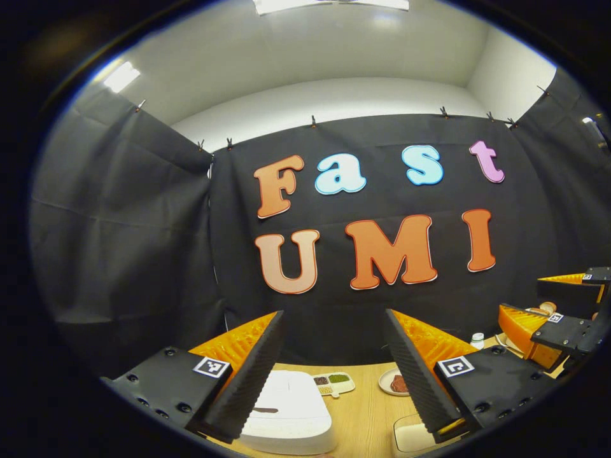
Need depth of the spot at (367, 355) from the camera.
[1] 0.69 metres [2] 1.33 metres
[1]
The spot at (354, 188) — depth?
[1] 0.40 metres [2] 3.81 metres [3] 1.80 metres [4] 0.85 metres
[4]
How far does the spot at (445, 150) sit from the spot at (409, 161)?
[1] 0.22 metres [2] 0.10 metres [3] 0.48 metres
[1]
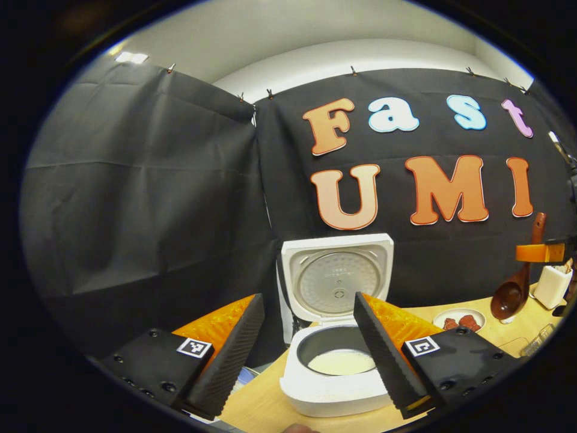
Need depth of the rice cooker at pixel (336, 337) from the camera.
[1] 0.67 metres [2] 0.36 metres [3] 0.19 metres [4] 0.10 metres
[2]
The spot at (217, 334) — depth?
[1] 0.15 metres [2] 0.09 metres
[2]
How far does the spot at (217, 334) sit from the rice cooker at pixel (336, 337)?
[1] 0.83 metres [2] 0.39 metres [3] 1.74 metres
[2]
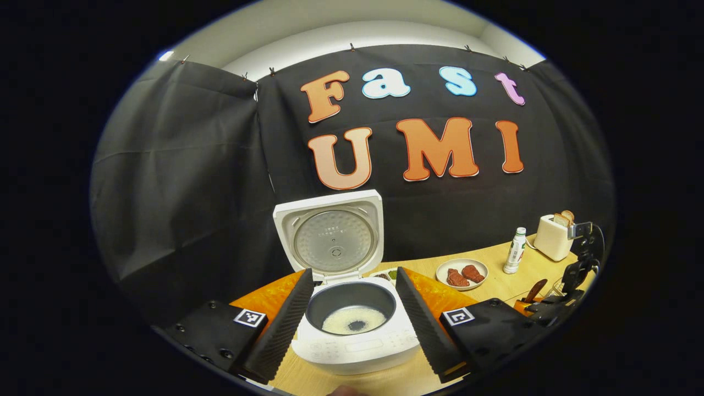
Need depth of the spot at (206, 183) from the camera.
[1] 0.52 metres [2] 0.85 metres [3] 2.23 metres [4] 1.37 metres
[1]
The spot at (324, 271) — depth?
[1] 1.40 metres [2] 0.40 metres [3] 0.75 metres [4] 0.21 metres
[2]
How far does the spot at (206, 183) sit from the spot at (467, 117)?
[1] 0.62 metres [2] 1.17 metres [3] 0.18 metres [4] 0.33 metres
[2]
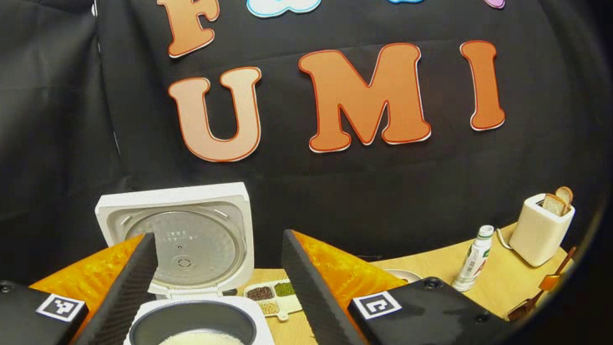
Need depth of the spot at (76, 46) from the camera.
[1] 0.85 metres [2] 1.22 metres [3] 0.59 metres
[3]
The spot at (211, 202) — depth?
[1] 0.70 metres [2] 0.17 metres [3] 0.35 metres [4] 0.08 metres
[3]
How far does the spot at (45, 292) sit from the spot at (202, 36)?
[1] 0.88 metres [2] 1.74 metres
[1]
